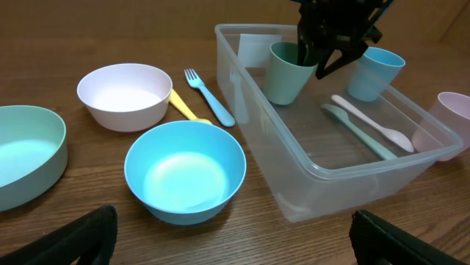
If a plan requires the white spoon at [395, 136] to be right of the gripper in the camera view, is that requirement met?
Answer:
yes
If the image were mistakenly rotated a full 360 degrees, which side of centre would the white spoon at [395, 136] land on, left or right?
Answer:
right
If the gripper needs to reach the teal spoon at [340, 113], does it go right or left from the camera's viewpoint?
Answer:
right
